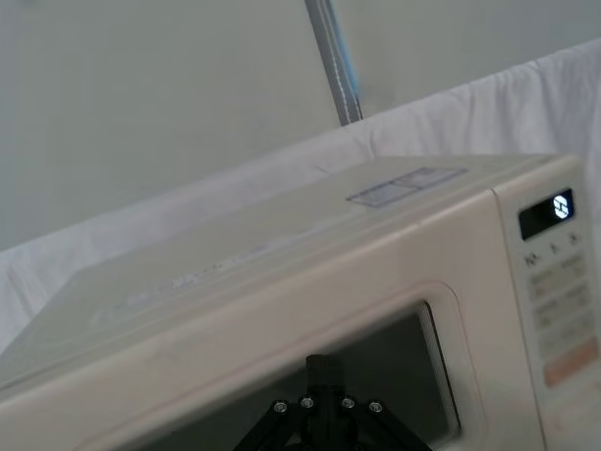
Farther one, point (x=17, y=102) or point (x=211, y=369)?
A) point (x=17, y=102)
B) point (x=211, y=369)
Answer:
A) point (x=17, y=102)
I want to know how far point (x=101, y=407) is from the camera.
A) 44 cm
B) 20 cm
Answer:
B) 20 cm
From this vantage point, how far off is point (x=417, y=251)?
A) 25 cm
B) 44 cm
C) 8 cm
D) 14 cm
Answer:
A) 25 cm
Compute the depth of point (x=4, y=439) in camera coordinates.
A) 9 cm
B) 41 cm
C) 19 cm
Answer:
C) 19 cm
